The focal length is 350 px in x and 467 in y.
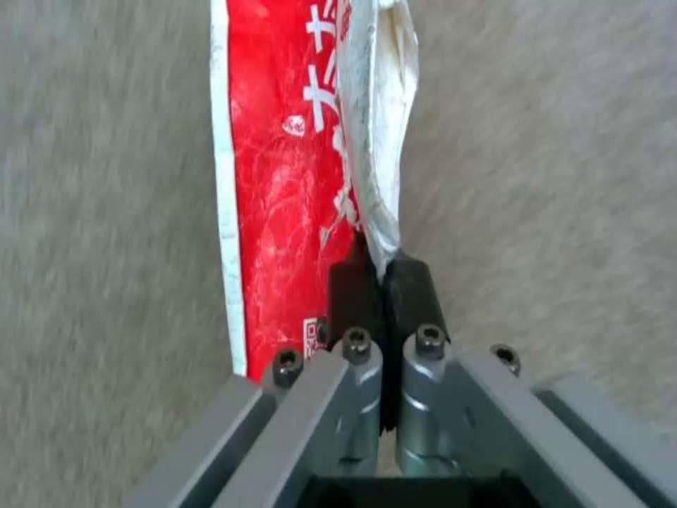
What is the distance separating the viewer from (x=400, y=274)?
0.400 feet

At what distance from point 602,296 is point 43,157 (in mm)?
300

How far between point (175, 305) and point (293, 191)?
0.070 m

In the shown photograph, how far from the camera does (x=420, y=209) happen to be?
0.611ft

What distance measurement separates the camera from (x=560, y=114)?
0.672ft

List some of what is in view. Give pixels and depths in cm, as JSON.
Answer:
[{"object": "red-and-white packet", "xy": [282, 204], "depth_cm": 16.3}]

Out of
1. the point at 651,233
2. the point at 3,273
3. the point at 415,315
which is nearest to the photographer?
the point at 415,315

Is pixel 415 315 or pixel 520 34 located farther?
pixel 520 34

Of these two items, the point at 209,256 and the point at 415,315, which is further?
the point at 209,256

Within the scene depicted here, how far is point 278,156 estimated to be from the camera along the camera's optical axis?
16.4cm

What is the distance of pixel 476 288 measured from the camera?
0.186 metres

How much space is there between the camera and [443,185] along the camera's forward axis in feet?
0.622

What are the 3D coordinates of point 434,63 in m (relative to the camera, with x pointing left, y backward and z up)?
(-0.055, -0.197, 0.083)

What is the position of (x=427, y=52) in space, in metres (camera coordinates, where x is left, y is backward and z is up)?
(-0.051, -0.197, 0.088)

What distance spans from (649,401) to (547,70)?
154 millimetres

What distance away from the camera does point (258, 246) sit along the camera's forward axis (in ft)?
0.540

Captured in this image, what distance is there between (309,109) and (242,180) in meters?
0.041

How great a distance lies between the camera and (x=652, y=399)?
0.630ft
